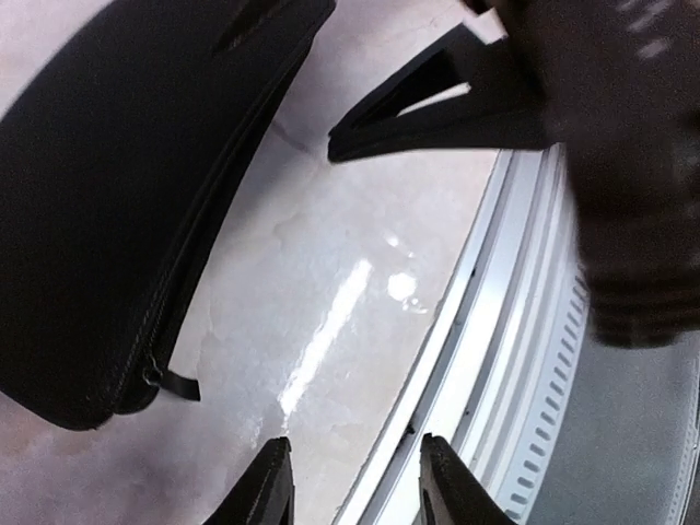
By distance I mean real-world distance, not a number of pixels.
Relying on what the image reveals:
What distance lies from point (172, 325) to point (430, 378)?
0.400 ft

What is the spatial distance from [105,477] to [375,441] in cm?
11.6

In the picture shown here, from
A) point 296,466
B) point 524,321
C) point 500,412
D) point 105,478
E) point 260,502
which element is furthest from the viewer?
point 524,321

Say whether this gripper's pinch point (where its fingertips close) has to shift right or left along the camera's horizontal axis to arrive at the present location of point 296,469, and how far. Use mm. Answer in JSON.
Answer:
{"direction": "left", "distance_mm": 24}

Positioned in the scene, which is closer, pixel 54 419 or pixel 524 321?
pixel 54 419

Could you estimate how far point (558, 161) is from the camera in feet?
0.965

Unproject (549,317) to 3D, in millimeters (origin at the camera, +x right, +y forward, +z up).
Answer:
(133, 234, -36)

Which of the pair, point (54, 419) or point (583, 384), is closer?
point (54, 419)

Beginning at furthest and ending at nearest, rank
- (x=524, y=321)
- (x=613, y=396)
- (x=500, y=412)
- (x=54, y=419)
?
(x=613, y=396)
(x=524, y=321)
(x=500, y=412)
(x=54, y=419)

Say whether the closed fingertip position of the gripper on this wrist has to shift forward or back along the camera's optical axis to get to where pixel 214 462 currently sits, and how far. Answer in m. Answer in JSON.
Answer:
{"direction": "forward", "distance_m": 0.036}

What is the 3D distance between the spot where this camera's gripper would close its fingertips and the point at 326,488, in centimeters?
7.0

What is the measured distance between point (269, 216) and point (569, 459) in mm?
251

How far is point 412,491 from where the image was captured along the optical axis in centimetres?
16.3

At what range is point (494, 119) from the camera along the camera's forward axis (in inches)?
3.83

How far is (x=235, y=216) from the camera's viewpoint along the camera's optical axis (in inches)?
6.24

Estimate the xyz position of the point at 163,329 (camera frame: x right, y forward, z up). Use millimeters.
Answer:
(-69, 129, -24)

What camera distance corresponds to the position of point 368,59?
0.718ft

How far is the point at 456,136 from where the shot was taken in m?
0.106

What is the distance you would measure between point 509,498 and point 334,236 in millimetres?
181

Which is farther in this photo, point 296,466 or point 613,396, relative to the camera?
point 613,396

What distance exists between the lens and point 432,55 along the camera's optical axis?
121 millimetres

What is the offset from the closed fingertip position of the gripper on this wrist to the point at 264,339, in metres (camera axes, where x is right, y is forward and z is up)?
(-0.036, 0.057, 0.020)

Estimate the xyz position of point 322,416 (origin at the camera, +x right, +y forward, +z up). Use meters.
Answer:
(-0.012, 0.154, -0.064)

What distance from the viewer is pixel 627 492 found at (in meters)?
0.250

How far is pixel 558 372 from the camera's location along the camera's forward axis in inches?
8.92
